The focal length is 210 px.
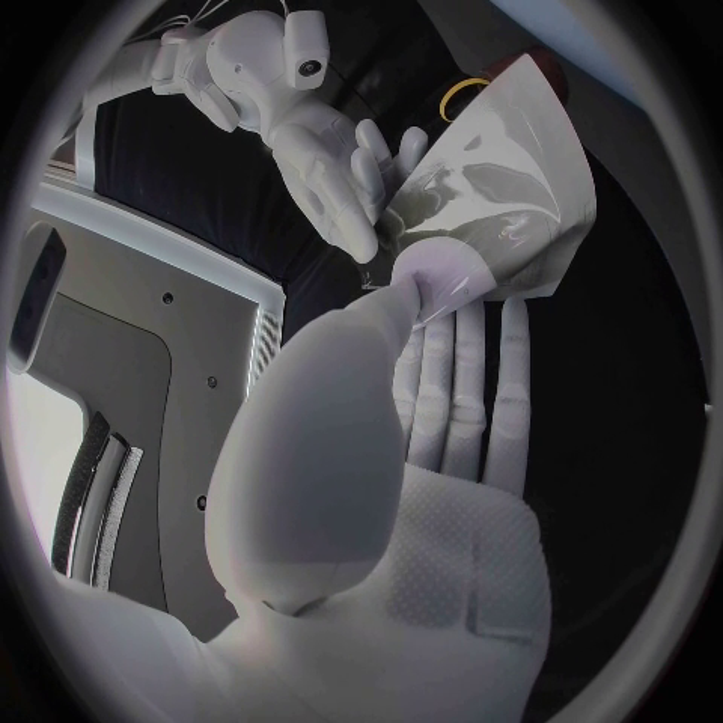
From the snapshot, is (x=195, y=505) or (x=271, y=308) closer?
(x=195, y=505)

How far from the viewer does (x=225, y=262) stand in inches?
51.28

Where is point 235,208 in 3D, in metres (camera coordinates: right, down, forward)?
(-0.836, -0.807, 1.047)

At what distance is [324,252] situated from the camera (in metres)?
1.311

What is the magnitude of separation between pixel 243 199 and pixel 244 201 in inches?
0.53

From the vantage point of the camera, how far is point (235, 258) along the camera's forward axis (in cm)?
136.9

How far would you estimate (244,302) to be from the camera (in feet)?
4.589

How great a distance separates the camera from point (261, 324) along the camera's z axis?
1.459 m

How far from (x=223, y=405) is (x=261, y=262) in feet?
3.118

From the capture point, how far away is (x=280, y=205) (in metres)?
1.131

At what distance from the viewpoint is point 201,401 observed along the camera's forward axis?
1.043 m

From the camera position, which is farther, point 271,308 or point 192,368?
point 271,308

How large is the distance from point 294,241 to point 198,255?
746mm

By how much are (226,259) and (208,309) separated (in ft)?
1.226

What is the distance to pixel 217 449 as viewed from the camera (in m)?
1.056

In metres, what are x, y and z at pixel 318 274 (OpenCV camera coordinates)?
(-0.299, -0.471, 1.315)

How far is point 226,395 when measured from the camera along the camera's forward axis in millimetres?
1180

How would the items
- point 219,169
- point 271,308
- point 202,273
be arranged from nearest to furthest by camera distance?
point 219,169
point 202,273
point 271,308

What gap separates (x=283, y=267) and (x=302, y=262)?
0.627 ft

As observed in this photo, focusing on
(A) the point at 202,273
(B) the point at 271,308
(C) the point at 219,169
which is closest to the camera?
(C) the point at 219,169

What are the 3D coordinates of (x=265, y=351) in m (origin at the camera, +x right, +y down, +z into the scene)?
(-0.731, -0.061, 1.438)

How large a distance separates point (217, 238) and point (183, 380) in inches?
33.45
